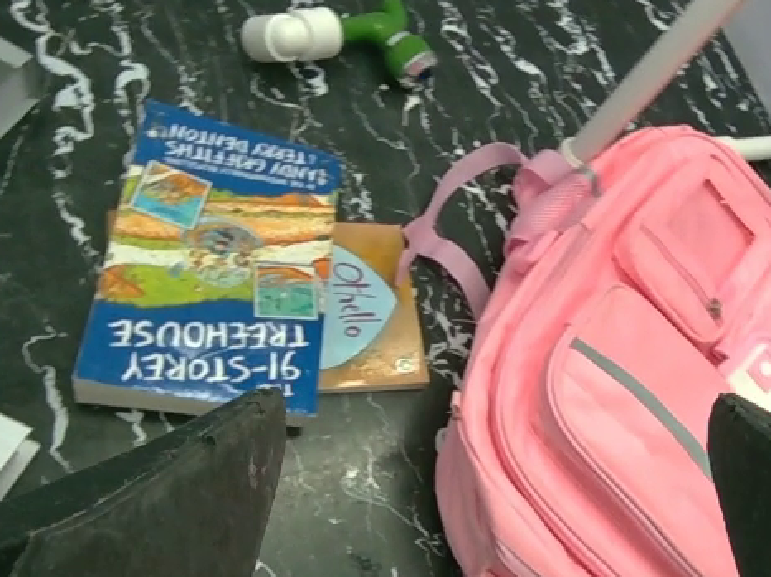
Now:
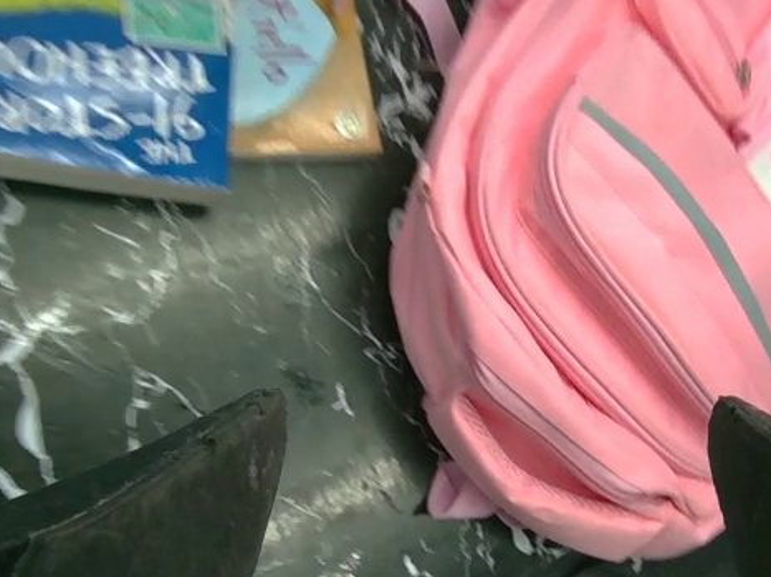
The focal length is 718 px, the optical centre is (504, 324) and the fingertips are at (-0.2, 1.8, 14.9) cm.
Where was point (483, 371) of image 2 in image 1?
[502, 549]
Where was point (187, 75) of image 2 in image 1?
[292, 336]
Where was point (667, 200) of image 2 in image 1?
[644, 411]
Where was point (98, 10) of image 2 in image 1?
[238, 299]
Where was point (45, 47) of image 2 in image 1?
[203, 325]
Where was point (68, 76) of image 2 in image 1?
[214, 342]
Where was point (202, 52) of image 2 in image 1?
[303, 320]
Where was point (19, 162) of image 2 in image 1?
[178, 401]
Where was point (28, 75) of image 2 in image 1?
[189, 343]
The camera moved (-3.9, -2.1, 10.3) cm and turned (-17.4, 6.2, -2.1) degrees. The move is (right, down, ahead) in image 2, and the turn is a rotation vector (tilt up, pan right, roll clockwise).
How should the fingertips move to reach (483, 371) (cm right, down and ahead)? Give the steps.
Same point in image 1: (502, 549)
Lens distortion: small
With the camera's turn undone = (502, 549) rotated by (17.4, -6.2, 2.1) degrees = (421, 323)
Disparity in x = 421 - 483 = -62 px
Pixels from centre = 421 - 504 = -83 px
Depth = (focal length × move right - pixels from centre × move ahead) / disparity = (718 × (-3.9) - (-83) × 10.3) / (-62) = (-2800.2 - (-854.9)) / (-62) = -1945.3 / (-62) = 31.4 cm
Right of the camera = (x - centre x) × depth / focal length = (483 - 504) × 31.4 / 718 = -0.9 cm
Down from the camera = (y - centre y) × depth / focal length = (371 - 324) × 31.4 / 718 = 2.1 cm
Offset = (right, down, depth) - fingertips = (-0.9, 2.1, 31.4) - (-0.2, 1.8, 14.9) = (-0.7, 0.3, 16.5) cm
Between the fingers? no
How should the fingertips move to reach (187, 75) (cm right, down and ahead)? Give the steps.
Same point in image 1: (292, 336)
Lens distortion: small, but the shift is too small to rely on once the turn is undone
Depth ≈ 30.6 cm
Right of the camera ≈ -13.7 cm
Down from the camera ≈ -10.8 cm
Offset = (right, down, depth) - fingertips = (-13.7, -10.8, 30.6) - (-0.2, 1.8, 14.9) = (-13.5, -12.6, 15.7) cm
Between the fingers? no
